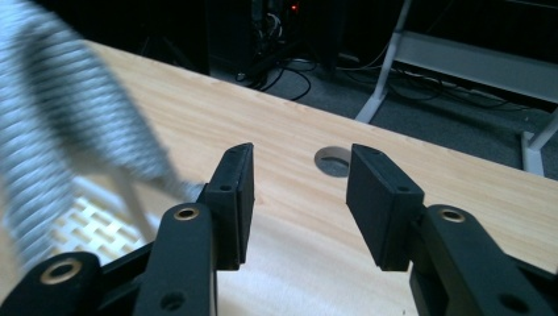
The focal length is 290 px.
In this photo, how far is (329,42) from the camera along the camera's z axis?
147.2cm

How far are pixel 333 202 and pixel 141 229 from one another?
0.560 feet

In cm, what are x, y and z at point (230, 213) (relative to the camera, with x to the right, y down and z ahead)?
(-1.3, 1.5, 7.6)

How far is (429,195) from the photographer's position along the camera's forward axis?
0.932 ft

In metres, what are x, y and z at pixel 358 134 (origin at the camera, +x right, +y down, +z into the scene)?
(0.098, -0.028, 0.351)

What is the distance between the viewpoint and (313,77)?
1.76 meters

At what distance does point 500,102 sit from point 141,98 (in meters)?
1.91

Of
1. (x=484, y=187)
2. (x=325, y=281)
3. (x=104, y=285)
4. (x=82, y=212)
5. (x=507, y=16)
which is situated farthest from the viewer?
(x=507, y=16)

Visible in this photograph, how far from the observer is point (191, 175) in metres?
0.30

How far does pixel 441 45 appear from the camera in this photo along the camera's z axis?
1.27m

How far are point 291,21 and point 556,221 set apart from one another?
181.8cm

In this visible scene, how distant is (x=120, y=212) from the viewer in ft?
0.80

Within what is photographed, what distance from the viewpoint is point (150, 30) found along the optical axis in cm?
134.5

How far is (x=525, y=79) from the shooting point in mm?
1186

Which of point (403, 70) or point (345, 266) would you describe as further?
point (403, 70)

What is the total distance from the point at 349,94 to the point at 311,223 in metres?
1.48

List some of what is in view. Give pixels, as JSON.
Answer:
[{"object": "cloth", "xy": [71, 119]}]

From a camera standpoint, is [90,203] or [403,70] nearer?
[90,203]
